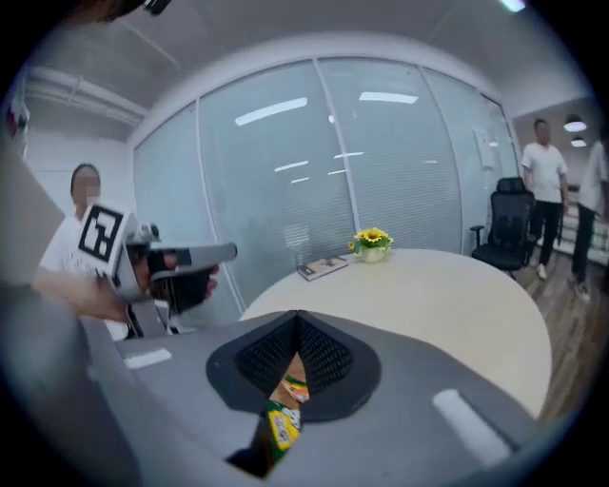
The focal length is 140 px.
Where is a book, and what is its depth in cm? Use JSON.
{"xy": [311, 271], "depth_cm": 71.0}
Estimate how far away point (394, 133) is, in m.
0.816
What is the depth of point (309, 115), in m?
0.848
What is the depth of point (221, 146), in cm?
93.3
